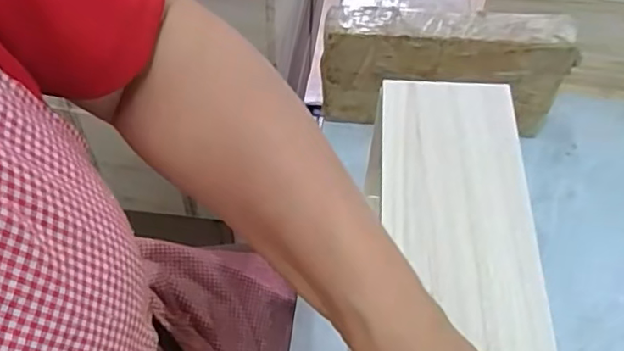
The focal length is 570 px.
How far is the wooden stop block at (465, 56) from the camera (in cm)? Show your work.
Endpoints: (322, 44), (576, 64)
Real size ≈ 23.4 cm
Size in pixels = √((576 - 322)² + (64 - 44)²) = 255 px
Depth = focal length × real size / size in pixels = 570 × 23.4 / 255 = 52.3 cm
